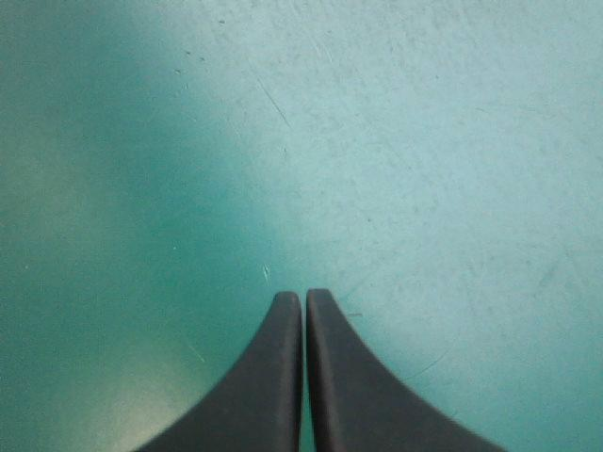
The estimated depth of the point at x=191, y=86 from the camera is 12 inches.
The vector from the point at x=191, y=86 to the point at x=109, y=381 has a length of 7 inches.
Comparing how far the point at x=85, y=291 and the point at x=499, y=437 are from the camera, the farther is the point at x=85, y=291.
The camera's distance to the point at x=169, y=162 comes out to 11 inches.
